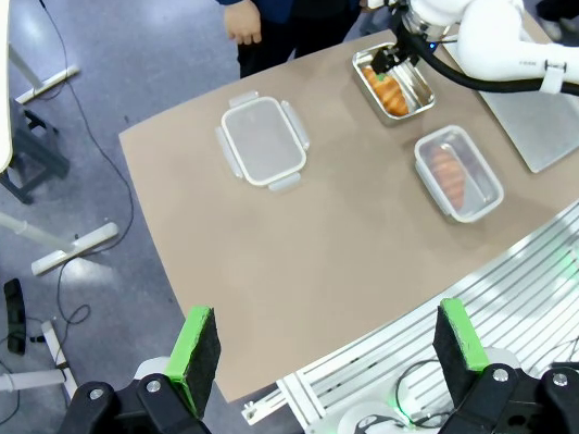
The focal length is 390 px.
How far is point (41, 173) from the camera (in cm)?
148.7
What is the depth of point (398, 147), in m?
0.82
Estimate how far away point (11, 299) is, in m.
1.41
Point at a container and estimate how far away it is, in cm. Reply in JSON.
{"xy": [480, 186], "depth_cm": 79.5}
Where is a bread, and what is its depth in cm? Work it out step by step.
Location: (449, 173)
Endpoints: (433, 148), (464, 197)
Size in pixels = sqrt((464 - 433)^2 + (197 - 148)^2) = 58 px
Physical size: about 12.3 cm
Depth = focal length * physical size / size in pixels = 390 * 12.3 / 58 = 82.7 cm
